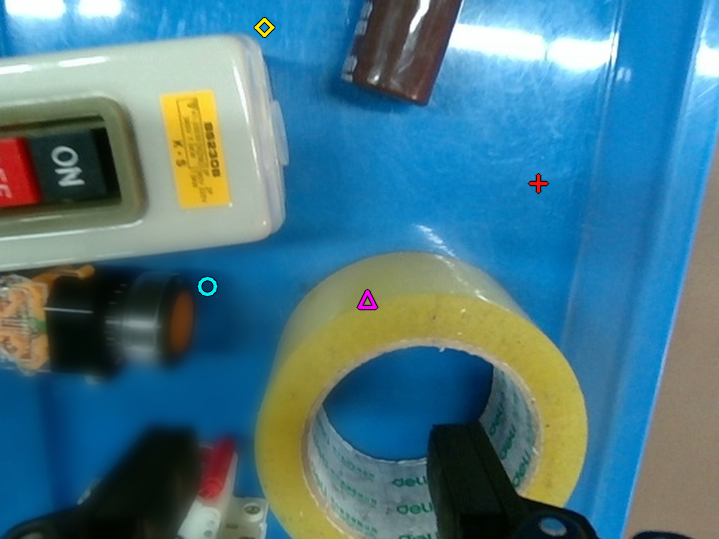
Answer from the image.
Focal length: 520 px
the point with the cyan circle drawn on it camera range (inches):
7.9
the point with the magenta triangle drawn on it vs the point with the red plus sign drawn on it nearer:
point with the magenta triangle drawn on it
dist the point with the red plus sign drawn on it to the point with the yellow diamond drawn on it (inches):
4.4
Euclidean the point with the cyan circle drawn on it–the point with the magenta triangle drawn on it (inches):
2.9
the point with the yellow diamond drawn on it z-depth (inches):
6.8
